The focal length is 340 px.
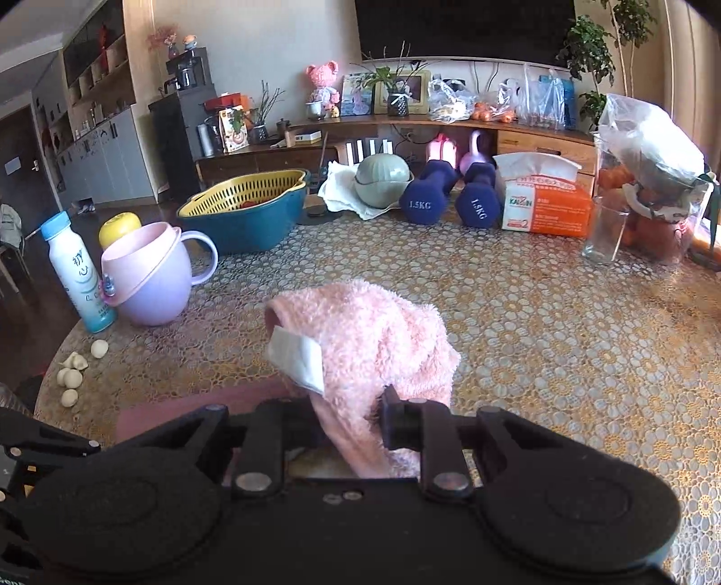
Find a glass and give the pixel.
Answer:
(604, 230)

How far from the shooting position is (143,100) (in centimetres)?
207.4

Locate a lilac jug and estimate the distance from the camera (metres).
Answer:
(149, 275), 0.277 metres

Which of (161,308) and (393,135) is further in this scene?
(393,135)

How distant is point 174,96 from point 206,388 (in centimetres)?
253.7

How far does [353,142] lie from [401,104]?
0.363 meters

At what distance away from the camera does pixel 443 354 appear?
0.429 feet

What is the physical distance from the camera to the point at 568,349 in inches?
9.82

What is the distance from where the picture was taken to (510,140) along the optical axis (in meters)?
1.299

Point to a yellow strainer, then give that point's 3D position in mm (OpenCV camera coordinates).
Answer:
(225, 196), at (-216, -184, 510)

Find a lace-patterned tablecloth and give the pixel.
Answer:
[541,324]

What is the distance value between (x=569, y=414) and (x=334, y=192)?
0.432 m

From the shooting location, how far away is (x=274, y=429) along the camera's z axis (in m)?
0.077

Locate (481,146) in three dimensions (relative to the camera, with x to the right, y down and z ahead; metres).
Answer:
(0.626, -0.799, 1.441)

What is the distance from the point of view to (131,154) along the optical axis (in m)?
2.342

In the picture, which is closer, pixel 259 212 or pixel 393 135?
pixel 259 212

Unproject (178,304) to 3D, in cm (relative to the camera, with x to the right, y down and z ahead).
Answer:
(-19.0, -0.3, 32.6)

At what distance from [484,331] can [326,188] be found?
1.047ft

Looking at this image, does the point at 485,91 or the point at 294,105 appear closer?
the point at 485,91

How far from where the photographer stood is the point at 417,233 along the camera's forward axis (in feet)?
1.453

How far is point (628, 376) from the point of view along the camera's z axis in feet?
0.699

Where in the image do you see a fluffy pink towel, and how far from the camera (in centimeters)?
(374, 342), 11.9 centimeters
